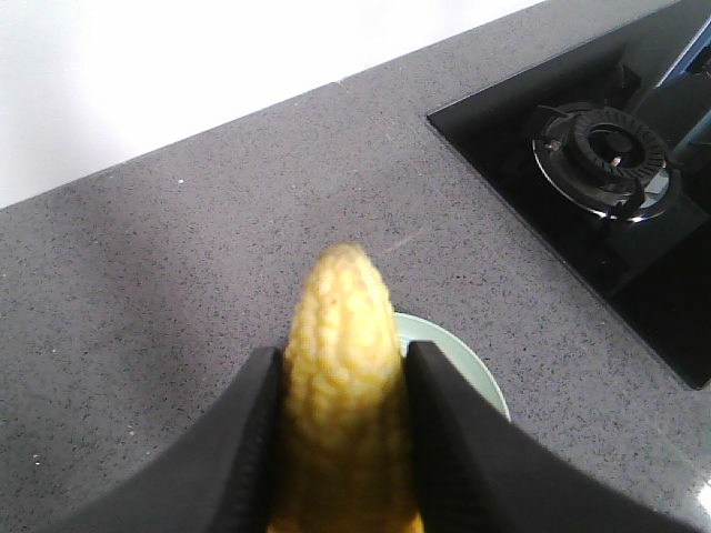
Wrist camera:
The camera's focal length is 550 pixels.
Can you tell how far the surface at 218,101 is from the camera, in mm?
594 millimeters

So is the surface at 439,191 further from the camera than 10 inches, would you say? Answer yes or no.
yes

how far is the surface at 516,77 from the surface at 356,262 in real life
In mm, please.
692 millimeters

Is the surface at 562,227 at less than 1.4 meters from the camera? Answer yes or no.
yes

